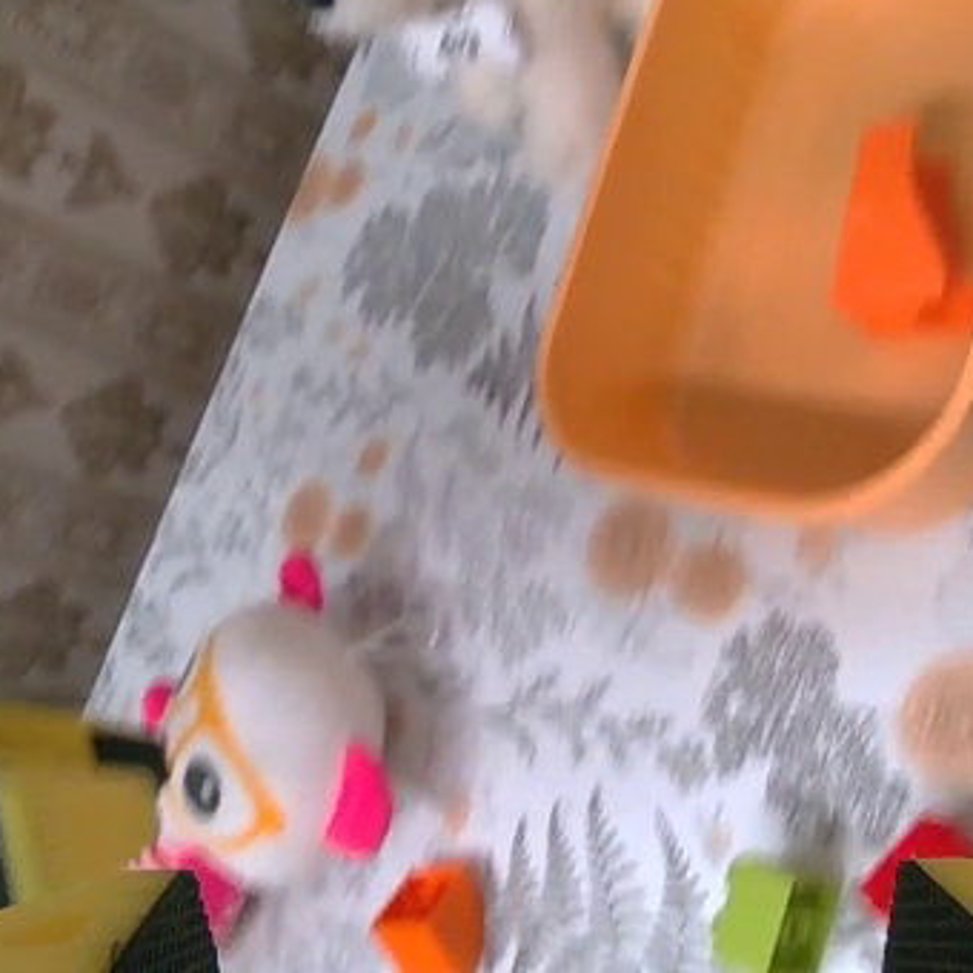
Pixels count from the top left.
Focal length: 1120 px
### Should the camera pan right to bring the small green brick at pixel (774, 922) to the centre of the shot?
yes

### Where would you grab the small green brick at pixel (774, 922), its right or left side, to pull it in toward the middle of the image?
left

